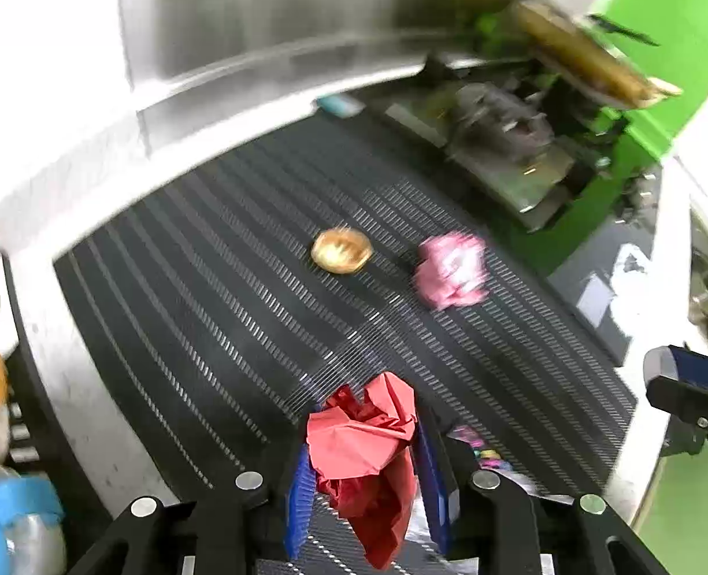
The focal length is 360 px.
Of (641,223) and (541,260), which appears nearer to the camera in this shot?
(541,260)

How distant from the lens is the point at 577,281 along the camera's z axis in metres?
0.284

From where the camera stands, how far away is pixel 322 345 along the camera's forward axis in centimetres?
21.6

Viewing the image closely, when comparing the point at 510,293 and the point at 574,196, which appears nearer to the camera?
the point at 510,293

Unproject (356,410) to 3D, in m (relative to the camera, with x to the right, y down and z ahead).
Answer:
(0.001, 0.038, 0.107)

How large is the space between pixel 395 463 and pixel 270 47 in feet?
1.232

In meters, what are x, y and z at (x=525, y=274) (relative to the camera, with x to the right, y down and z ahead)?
(0.145, -0.014, 0.280)

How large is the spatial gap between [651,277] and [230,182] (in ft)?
1.568

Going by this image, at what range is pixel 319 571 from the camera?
146 mm

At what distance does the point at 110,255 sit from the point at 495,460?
0.296 m

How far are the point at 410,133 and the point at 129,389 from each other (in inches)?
13.12

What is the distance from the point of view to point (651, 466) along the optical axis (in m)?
0.206

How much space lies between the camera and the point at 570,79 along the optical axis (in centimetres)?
45.8

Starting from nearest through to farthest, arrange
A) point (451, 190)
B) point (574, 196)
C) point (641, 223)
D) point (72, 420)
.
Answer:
point (72, 420) → point (451, 190) → point (574, 196) → point (641, 223)

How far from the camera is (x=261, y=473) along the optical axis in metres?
0.076

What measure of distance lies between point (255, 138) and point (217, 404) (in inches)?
9.68

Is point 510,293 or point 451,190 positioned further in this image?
point 451,190

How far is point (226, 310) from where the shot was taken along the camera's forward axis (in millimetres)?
218

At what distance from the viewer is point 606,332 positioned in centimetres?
26.2

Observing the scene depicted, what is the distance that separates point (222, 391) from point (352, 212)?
16.5 centimetres

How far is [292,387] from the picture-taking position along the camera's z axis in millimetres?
199

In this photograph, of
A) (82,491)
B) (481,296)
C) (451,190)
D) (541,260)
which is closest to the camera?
(82,491)

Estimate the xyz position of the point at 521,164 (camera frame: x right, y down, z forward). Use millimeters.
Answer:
(181, -140, 346)
